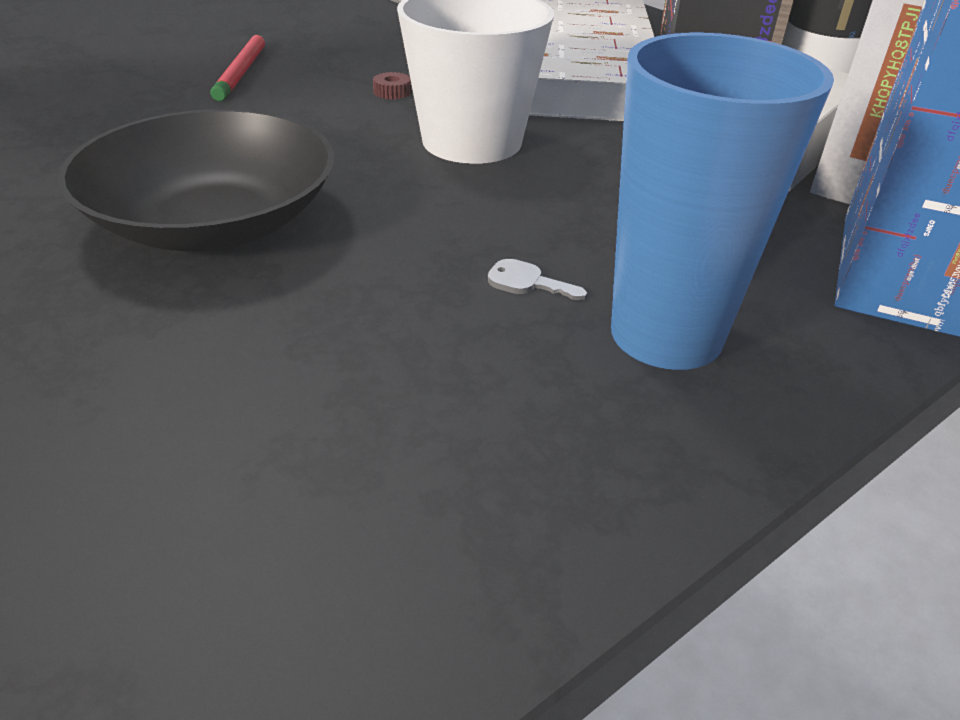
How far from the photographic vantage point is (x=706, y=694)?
42.79 inches

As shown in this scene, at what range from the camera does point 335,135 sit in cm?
47.7

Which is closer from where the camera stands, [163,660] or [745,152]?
[163,660]

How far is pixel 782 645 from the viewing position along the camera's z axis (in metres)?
1.148

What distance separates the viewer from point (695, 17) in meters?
0.510

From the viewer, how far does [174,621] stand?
224mm

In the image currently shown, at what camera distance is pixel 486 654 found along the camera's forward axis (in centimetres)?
22.0

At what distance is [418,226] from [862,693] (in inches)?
40.82

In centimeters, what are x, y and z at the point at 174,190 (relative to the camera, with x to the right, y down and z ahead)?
(-15.7, -8.7, 40.9)

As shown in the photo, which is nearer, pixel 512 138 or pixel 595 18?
pixel 512 138

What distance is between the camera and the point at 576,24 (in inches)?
22.88

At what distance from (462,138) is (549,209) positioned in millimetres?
69

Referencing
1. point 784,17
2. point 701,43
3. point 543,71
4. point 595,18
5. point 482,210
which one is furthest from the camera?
point 784,17

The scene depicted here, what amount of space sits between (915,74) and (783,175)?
101 millimetres

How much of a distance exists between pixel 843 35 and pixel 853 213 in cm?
20.8

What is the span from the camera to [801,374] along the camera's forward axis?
0.318 meters

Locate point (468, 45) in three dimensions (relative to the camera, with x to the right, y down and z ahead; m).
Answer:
(-0.006, -0.159, 0.401)
